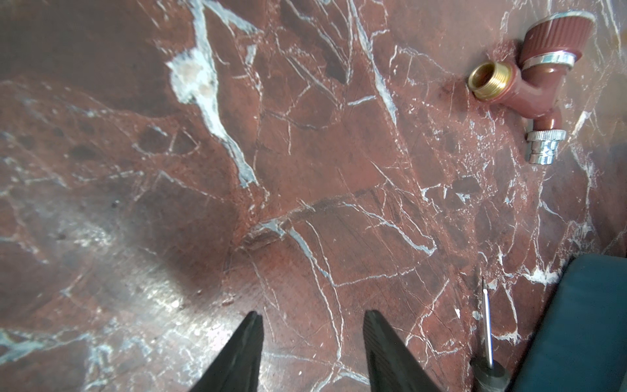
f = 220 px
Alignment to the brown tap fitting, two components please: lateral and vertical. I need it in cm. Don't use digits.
sixteen centimetres to the right; eight centimetres up

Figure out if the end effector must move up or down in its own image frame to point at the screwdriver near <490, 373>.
down

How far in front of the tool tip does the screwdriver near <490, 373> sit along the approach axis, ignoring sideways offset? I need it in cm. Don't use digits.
four centimetres

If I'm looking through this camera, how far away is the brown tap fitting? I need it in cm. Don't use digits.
seventeen centimetres

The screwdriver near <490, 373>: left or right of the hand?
right

